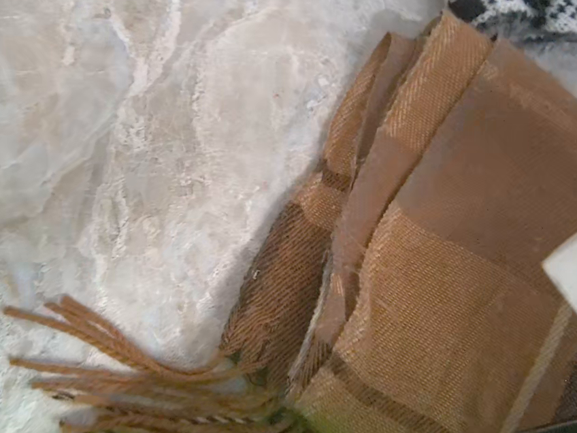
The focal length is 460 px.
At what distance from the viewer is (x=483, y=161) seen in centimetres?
25.1

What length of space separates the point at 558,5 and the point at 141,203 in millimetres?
262

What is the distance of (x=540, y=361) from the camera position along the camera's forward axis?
0.806 ft

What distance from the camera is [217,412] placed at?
9.00 inches

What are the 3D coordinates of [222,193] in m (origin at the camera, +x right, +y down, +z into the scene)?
(-0.036, -0.012, 0.244)

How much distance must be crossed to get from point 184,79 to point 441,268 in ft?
0.552

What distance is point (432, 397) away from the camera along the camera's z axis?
0.234 metres

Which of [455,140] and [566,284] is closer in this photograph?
[566,284]

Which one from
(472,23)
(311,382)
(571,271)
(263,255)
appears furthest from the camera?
(472,23)

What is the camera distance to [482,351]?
24.2 centimetres

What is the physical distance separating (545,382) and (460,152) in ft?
0.397

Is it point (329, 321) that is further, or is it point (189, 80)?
point (189, 80)

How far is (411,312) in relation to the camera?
23.6 cm

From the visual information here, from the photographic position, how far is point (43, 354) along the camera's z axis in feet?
0.710

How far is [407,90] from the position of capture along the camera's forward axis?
24.7cm

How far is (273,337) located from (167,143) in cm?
11.0

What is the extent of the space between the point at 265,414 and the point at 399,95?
0.171 m

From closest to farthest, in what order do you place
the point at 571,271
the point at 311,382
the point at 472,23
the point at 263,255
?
the point at 571,271, the point at 311,382, the point at 263,255, the point at 472,23

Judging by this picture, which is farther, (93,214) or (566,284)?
(93,214)

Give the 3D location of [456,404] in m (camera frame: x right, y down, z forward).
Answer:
(0.084, 0.089, 0.236)

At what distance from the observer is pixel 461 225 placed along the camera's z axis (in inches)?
9.69

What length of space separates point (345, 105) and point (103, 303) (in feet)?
0.539

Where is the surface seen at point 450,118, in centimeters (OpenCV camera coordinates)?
(8.8, -5.0, 24.9)
